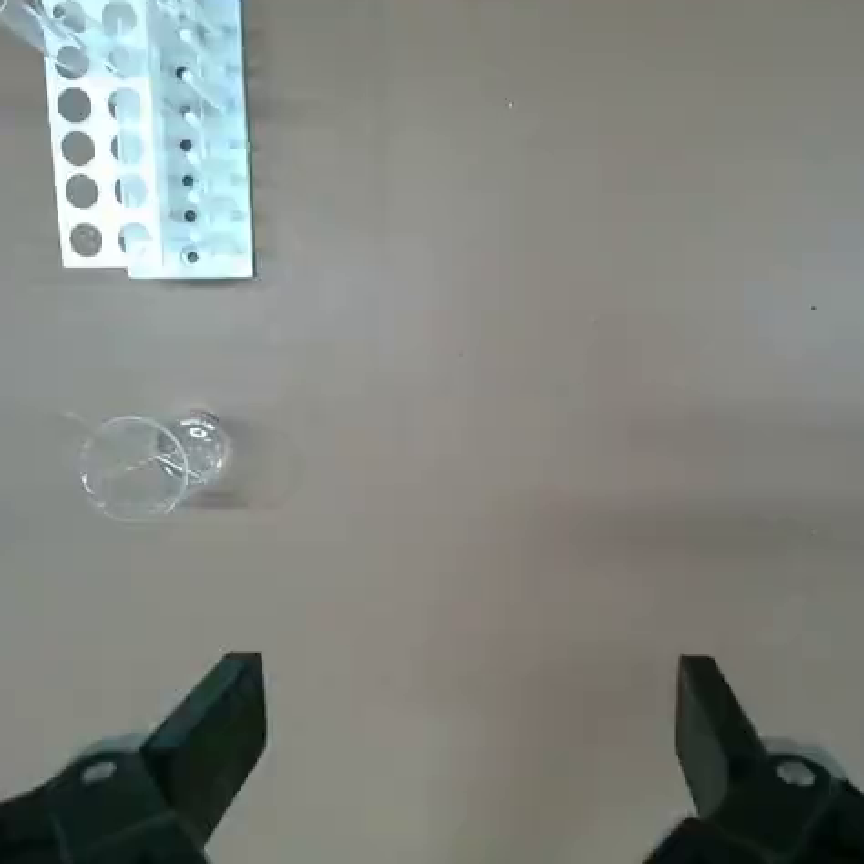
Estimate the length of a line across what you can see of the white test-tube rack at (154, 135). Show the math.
Physical span ≈ 14.2 cm
Opposite edges: (52, 139), (248, 128)
Span in the image = √((248 − 52)² + (139 − 128)²) = 196 px
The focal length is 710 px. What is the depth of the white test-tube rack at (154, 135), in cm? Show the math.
Distance from the camera = focal length × physical span / span in the image = 710 × 14.2 / 196 = 51.4 cm
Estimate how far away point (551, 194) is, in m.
0.579
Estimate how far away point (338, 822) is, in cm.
64.5
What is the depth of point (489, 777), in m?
0.641
